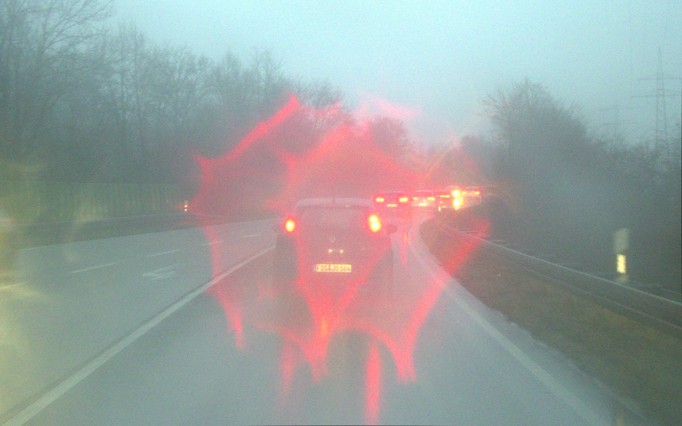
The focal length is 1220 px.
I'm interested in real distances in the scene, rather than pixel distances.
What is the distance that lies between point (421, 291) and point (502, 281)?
16.9 feet

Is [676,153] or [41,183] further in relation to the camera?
[41,183]

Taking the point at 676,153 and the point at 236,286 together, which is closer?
the point at 236,286

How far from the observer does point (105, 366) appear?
10637mm

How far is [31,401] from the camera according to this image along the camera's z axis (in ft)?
29.3

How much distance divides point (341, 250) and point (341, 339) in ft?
3.67

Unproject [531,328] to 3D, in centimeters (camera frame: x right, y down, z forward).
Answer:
(226, 140, 1429)

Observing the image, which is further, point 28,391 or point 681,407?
point 28,391

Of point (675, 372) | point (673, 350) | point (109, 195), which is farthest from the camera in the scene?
point (109, 195)

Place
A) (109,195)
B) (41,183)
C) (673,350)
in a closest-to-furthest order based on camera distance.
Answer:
(673,350)
(41,183)
(109,195)

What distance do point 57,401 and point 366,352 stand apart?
23.0ft

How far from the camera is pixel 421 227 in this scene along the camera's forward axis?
5754 cm

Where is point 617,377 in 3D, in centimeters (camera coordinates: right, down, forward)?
(232, 140, 1010)

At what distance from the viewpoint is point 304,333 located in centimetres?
1551

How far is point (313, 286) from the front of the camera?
1551cm

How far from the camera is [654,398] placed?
9161 mm

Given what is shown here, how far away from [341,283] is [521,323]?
233 cm

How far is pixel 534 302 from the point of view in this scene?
1598cm

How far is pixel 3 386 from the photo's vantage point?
968cm

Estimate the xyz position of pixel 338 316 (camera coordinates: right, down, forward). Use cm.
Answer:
(-1, 136, 1544)

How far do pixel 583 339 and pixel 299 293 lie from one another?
431 centimetres

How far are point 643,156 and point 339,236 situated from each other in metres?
13.5

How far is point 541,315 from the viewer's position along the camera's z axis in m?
14.9
